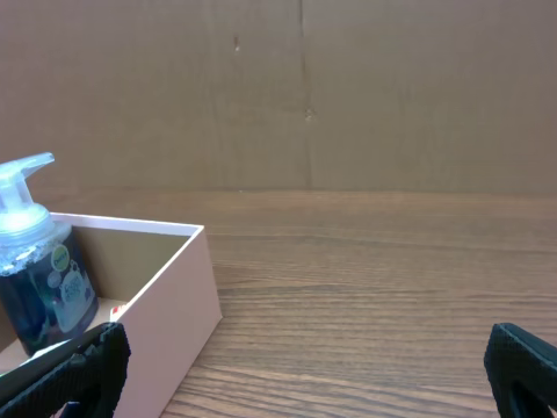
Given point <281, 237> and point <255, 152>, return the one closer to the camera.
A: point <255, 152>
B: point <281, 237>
B
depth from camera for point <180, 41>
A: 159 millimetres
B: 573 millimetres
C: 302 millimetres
B
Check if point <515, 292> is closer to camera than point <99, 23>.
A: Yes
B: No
A
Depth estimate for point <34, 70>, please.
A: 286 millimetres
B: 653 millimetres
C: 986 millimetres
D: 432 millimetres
B
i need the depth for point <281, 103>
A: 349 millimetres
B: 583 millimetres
B
